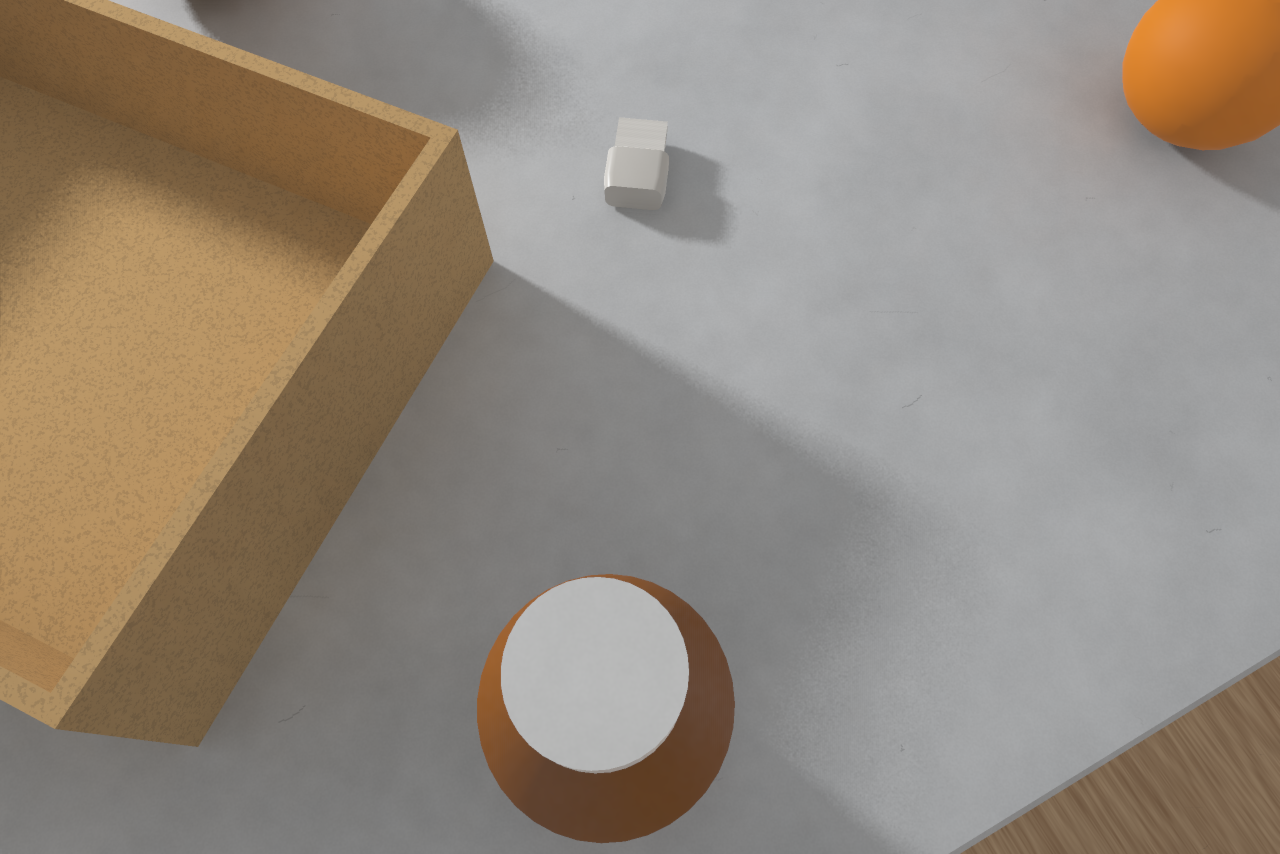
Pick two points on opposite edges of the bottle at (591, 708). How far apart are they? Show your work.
Actual size ≈ 5.2 cm
Edge pixels: (477, 708), (734, 708)
Size in the image = 734 − 477 = 257 px
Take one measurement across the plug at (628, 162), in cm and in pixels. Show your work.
Actual size ≈ 2.4 cm
Edge pixels: (607, 161), (668, 166)
Size in the image = √((668 − 607)² + (166 − 161)²) = 61 px
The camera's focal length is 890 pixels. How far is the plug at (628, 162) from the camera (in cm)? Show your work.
Depth = focal length × actual size ÷ size in the image = 890 × 2.4 ÷ 61 = 35.0 cm
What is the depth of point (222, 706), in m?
0.29
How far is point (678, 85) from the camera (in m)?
0.39
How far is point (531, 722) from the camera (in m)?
0.14
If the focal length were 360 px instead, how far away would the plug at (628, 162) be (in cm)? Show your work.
Depth = focal length × actual size ÷ size in the image = 360 × 2.4 ÷ 61 = 14.2 cm
